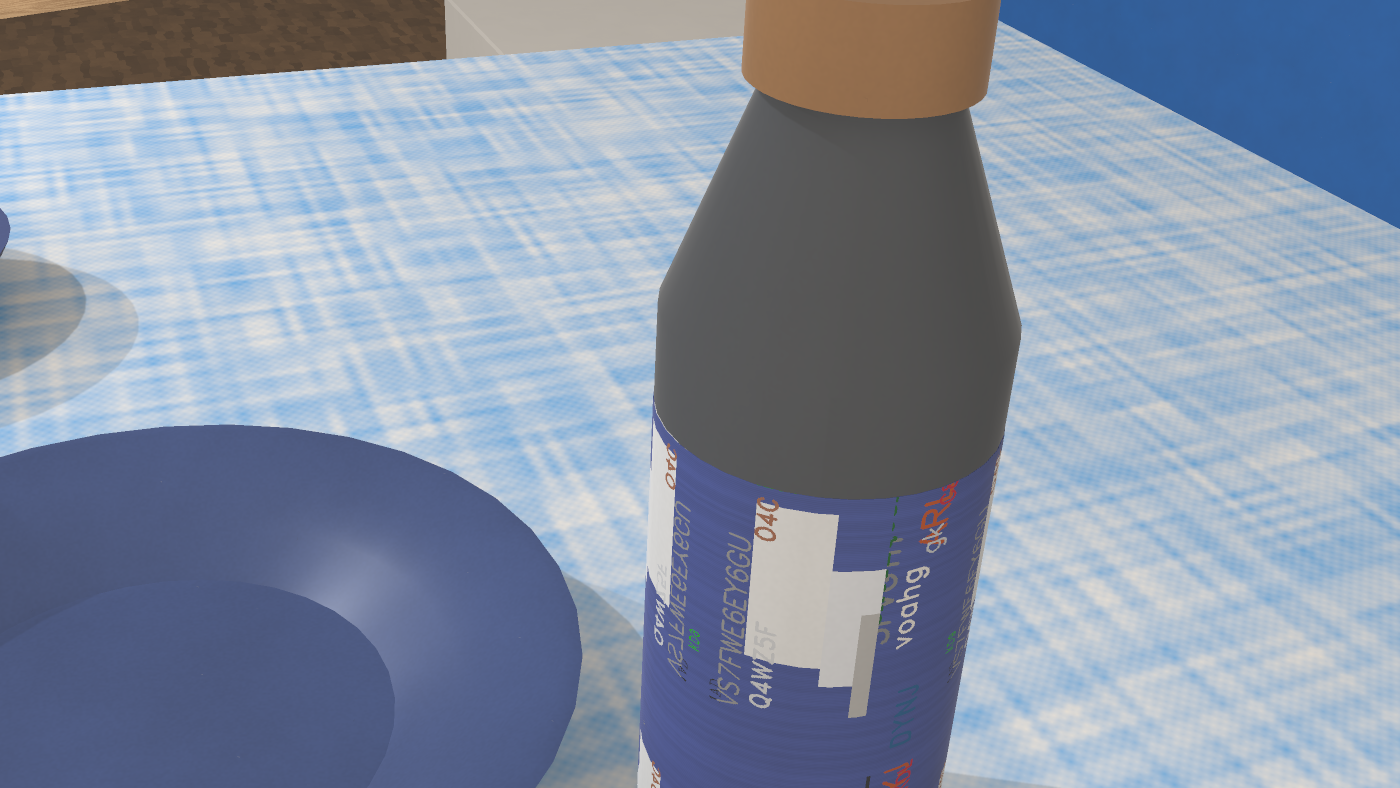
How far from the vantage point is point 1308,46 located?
7.577 ft

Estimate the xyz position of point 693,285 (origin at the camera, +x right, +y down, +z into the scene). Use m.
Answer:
(-0.001, -0.014, 0.188)

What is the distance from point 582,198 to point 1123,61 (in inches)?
89.41

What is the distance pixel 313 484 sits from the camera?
0.310 m

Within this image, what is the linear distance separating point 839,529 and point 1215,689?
0.453 feet

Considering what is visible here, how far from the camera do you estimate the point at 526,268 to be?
0.437 metres

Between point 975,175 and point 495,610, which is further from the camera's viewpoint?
point 495,610

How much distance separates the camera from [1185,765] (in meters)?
0.273

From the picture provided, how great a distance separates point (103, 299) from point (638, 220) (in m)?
0.158

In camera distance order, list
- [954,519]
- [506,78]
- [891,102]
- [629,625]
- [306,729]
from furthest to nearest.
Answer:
1. [506,78]
2. [629,625]
3. [306,729]
4. [954,519]
5. [891,102]

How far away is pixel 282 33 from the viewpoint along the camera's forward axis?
11.838ft

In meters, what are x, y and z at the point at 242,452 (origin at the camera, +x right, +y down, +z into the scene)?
(-0.095, 0.012, 0.314)

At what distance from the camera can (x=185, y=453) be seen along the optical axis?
313 millimetres

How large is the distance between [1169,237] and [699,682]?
12.68 inches

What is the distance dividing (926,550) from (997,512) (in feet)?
0.497

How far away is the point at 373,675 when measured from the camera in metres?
0.277

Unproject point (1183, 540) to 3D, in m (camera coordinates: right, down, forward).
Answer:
(0.107, 0.032, 0.335)

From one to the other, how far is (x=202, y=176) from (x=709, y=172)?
0.538 feet

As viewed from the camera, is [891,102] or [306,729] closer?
[891,102]

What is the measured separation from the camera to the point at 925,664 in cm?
20.6

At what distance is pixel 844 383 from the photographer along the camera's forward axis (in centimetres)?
17.9

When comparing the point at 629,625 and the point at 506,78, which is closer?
the point at 629,625

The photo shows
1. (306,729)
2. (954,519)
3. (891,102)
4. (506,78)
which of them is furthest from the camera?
(506,78)
